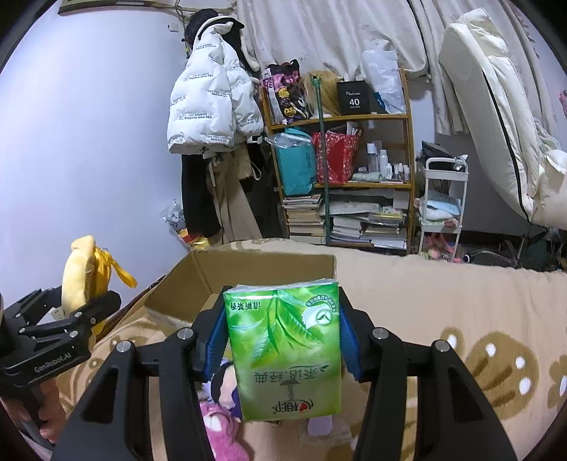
Operator: Need depth of the spot at column 190, row 175 from the camera. Tell me briefly.
Robot: Around 1023 mm.
Operator: ok so the spot at column 351, row 78 and the spot at column 161, row 199, which one is further away from the camera in this shot
Tell me briefly.
Robot: That's the spot at column 161, row 199.
Operator: Camera-to-spot at column 325, row 221 range? Tell me briefly.
Robot: The depth is 1134 mm.
Operator: Distance to the spot at column 470, row 228 exceeds distance to the spot at column 212, row 138 by how much? Tell me briefly.
Robot: The gap is 228 mm.
